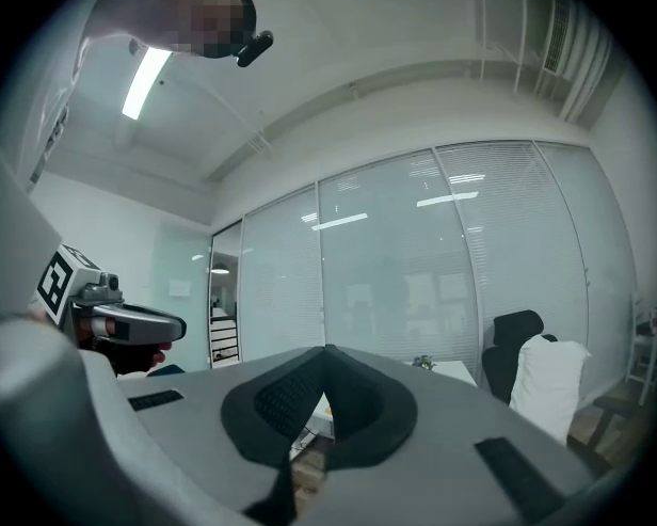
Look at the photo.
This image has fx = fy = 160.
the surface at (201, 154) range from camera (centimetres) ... 182
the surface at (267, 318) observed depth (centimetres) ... 140
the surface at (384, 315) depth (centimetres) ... 100
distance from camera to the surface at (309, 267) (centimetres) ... 130
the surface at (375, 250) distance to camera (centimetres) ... 110
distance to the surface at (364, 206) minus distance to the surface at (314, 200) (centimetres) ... -22
